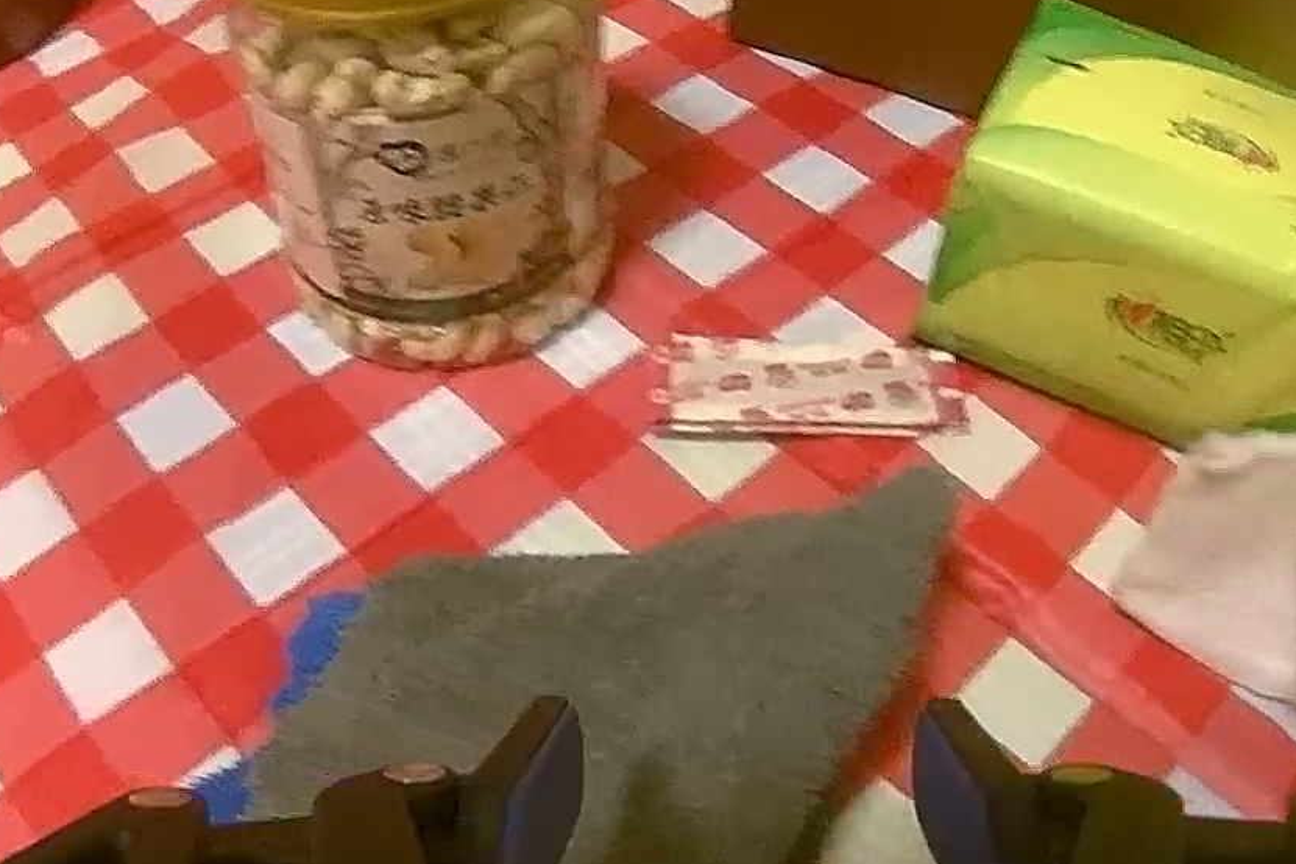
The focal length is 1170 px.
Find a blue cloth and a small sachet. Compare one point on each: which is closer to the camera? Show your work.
Blue cloth: at (326, 637), depth ≈ 25.4 cm
Small sachet: at (803, 387), depth ≈ 32.6 cm
Comparison: 25.4 < 32.6
Closer: blue cloth
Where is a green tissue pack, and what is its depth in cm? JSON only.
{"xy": [1182, 231], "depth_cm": 27.7}
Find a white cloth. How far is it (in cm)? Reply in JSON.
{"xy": [1229, 545], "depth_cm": 27.3}
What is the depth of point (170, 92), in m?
0.390
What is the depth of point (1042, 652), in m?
0.288
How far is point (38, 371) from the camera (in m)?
0.306
